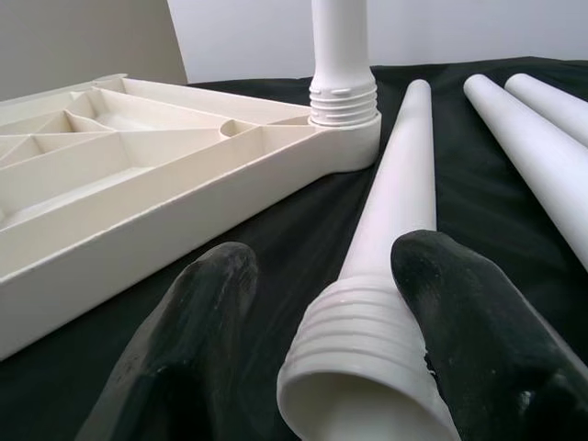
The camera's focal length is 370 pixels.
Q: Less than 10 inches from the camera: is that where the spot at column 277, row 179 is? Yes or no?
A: Yes.
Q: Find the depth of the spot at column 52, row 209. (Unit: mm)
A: Around 173 millimetres.
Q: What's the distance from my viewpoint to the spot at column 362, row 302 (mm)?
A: Around 98 millimetres.
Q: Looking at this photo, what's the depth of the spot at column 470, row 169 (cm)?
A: Around 25.3 centimetres.
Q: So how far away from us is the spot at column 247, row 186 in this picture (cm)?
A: Around 20.2 centimetres.
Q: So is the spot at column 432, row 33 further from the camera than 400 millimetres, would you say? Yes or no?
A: Yes.
